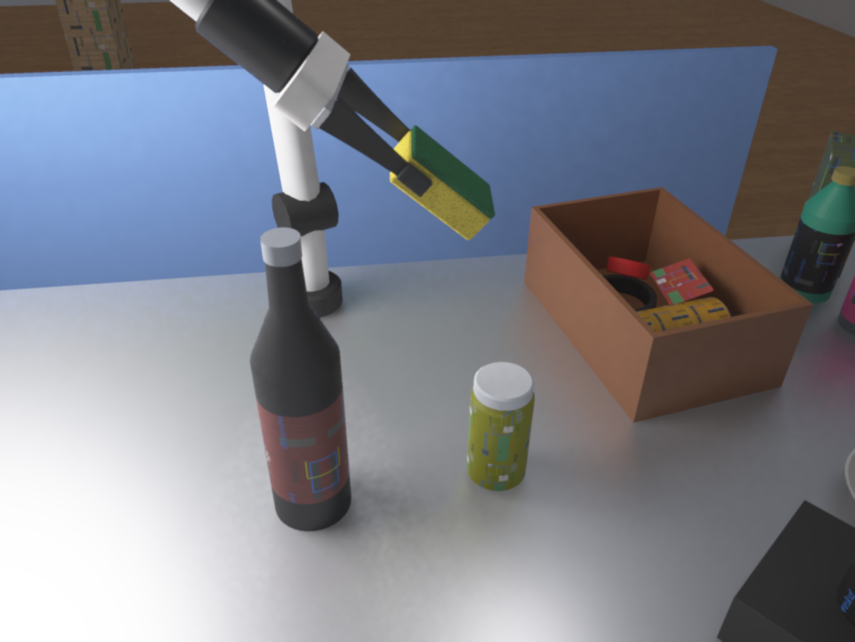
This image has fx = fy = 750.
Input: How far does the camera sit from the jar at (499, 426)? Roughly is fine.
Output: I'd estimate 69 cm.
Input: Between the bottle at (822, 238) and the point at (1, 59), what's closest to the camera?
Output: It's the bottle at (822, 238).
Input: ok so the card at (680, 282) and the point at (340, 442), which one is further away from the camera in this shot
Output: Probably the card at (680, 282).
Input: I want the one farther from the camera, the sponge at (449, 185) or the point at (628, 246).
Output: Probably the point at (628, 246).
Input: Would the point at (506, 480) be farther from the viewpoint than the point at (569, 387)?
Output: No.
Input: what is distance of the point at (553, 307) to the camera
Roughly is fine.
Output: The camera is 98 cm from the point at (553, 307).
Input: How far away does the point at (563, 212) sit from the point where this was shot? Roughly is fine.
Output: About 101 cm.
